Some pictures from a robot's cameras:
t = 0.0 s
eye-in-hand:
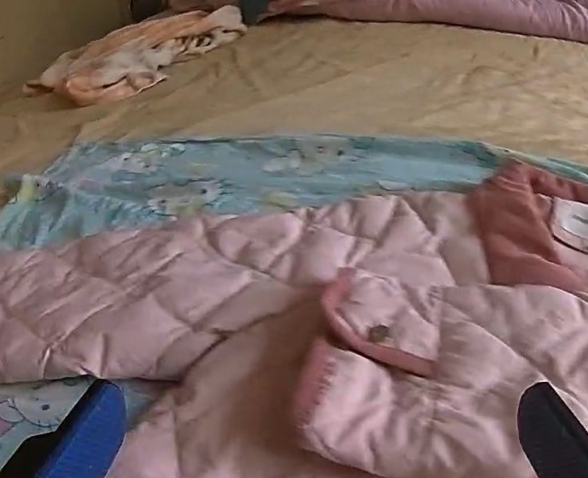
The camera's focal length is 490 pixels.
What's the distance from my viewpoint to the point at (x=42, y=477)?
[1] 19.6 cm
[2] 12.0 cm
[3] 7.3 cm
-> [3] 7.3 cm
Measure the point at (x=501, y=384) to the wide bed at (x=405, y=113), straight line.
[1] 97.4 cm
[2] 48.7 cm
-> [2] 48.7 cm
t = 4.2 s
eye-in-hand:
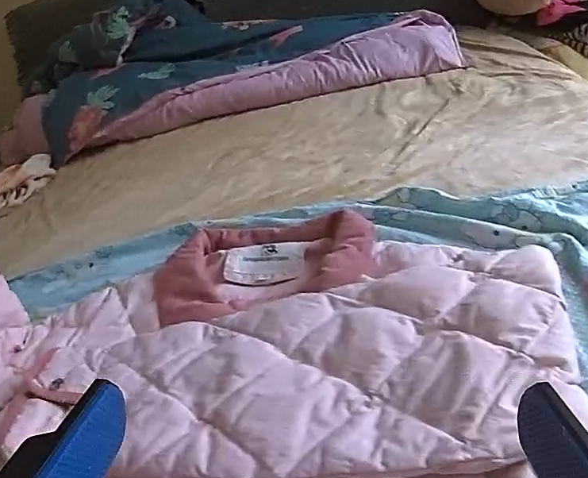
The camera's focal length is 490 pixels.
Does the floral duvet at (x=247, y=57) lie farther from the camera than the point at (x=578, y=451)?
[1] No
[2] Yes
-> [2] Yes
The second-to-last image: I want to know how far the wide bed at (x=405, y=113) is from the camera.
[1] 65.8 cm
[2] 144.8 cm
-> [1] 65.8 cm
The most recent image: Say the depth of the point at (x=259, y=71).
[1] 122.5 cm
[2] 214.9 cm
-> [1] 122.5 cm
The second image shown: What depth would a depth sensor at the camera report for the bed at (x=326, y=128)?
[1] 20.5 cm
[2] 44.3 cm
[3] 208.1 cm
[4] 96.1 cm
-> [4] 96.1 cm
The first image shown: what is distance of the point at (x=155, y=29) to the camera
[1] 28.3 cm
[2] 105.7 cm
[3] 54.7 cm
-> [2] 105.7 cm
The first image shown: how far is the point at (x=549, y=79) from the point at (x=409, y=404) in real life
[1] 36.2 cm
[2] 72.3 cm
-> [2] 72.3 cm
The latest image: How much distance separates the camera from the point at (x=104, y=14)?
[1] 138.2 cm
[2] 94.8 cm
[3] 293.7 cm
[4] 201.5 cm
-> [1] 138.2 cm
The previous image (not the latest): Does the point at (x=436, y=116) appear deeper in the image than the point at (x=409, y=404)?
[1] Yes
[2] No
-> [1] Yes
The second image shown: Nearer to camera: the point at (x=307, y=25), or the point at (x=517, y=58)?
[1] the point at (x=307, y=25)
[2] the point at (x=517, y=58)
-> [2] the point at (x=517, y=58)
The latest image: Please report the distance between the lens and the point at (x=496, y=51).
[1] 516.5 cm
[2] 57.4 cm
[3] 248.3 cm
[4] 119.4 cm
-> [4] 119.4 cm
